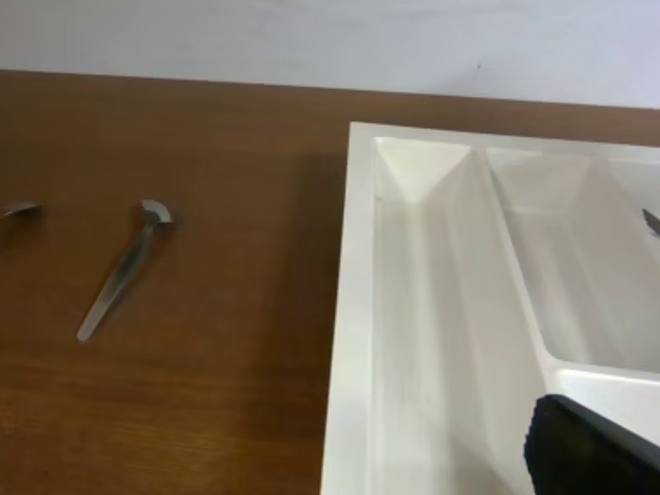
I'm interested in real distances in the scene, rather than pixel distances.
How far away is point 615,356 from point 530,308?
0.085m

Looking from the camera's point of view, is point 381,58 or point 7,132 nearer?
point 7,132

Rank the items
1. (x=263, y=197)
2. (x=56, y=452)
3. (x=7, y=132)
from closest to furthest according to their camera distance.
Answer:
(x=56, y=452) < (x=263, y=197) < (x=7, y=132)

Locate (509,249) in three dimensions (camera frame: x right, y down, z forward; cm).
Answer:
(9.7, 0.1, 32.1)

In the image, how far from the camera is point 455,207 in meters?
0.420

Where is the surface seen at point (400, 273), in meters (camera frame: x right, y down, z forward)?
(0.045, 0.017, 0.378)

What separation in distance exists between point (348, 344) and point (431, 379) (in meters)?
0.081

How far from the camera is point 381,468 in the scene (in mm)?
269

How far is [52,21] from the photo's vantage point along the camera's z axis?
561 mm

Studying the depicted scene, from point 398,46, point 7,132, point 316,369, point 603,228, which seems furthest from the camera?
point 398,46

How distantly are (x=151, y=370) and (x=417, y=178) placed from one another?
23.8 cm

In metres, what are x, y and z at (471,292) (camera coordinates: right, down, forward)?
(0.084, 0.027, 0.355)

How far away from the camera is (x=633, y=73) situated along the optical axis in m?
0.596

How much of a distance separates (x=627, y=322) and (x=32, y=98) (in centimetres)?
55.0

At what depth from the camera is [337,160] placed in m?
0.483

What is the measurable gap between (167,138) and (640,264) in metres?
0.374

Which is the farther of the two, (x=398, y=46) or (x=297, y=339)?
(x=398, y=46)

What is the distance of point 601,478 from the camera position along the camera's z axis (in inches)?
3.20

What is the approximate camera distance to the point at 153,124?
51.5 centimetres

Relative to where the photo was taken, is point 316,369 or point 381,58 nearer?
point 316,369

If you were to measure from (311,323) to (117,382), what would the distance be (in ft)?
0.373

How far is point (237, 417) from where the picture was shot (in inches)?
10.98

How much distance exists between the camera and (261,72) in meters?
0.595
